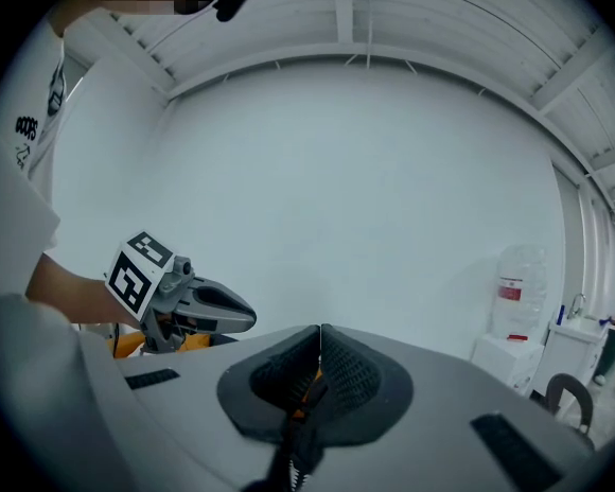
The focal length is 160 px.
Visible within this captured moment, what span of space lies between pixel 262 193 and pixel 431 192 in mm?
998

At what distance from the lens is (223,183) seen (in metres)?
1.020

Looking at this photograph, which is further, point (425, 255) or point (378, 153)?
point (378, 153)

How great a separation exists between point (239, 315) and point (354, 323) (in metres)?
0.733

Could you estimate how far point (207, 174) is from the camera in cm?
106.6

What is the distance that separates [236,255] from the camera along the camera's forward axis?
94.1 centimetres

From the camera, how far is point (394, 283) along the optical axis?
746 mm

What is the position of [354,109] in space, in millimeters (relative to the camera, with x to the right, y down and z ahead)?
(311, -945, 882)

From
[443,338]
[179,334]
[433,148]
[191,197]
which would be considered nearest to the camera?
[179,334]

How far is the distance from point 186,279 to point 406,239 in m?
0.890

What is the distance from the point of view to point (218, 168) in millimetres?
1047

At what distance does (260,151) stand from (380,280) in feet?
3.611

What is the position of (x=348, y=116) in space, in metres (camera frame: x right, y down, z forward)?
(0.262, -0.879, 0.886)

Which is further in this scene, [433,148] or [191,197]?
[191,197]

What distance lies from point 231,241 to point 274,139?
28.99 inches

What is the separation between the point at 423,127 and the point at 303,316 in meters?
1.423

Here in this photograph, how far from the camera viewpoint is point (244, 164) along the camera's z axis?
1000 mm

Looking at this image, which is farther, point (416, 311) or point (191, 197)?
point (191, 197)

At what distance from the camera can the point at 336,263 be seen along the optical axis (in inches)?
32.22

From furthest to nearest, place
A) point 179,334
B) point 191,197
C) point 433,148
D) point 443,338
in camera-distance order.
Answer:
point 191,197, point 433,148, point 443,338, point 179,334

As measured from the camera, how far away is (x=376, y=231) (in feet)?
2.594

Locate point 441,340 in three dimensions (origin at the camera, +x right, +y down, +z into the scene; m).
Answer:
(0.741, 0.538, 0.649)

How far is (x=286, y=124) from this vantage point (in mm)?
970
